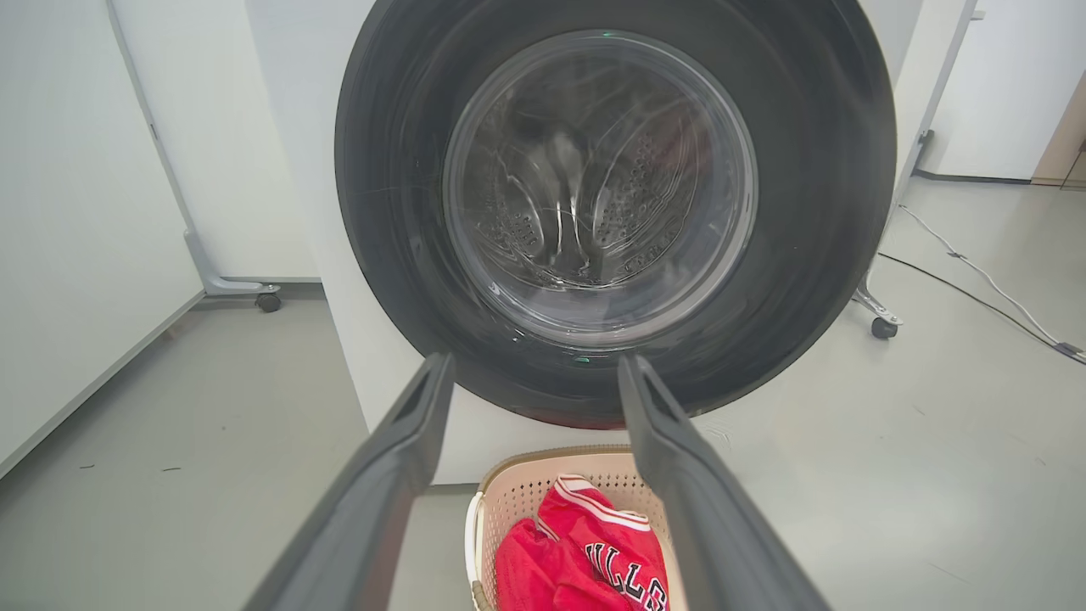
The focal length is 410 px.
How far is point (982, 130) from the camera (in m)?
2.33
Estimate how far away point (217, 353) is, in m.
0.98
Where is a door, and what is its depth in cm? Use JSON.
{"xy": [391, 211], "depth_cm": 40.1}
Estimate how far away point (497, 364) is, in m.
0.47
